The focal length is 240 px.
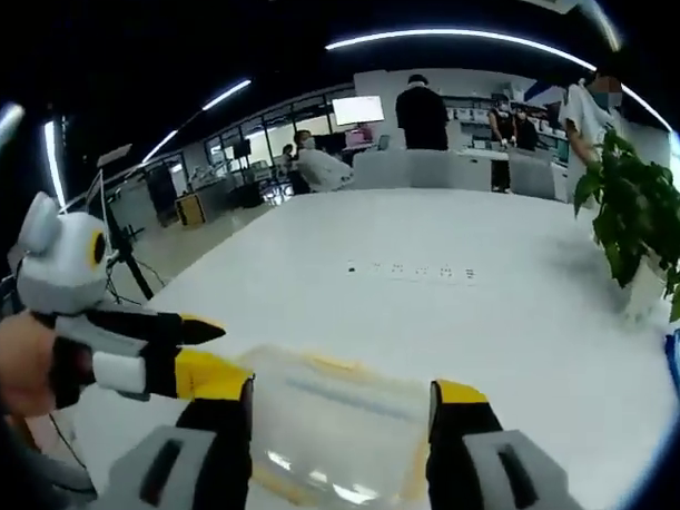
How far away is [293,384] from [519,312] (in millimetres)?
320

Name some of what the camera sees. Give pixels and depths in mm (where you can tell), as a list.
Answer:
- tripod (121, 239)
- container (337, 429): 181 mm

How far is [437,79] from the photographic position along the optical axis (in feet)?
10.382

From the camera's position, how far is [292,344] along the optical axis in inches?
11.54

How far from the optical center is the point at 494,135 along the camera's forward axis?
263.0cm

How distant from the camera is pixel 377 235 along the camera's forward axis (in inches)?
21.48

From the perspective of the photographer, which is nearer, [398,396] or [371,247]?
[398,396]

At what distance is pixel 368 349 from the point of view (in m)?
0.268

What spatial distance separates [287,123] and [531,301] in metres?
5.588

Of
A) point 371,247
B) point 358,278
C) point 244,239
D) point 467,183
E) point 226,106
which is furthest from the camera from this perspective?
point 226,106

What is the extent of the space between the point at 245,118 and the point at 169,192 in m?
2.635

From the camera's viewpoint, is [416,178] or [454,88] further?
[454,88]

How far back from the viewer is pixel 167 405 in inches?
7.99

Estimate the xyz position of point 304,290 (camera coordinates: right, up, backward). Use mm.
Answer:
(-62, -61, -401)

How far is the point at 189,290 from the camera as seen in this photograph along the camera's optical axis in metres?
0.475

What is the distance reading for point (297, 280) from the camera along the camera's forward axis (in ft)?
1.421

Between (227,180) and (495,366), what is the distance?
5.459m

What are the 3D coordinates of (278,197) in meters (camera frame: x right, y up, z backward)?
(-1.201, 1.141, -4.444)
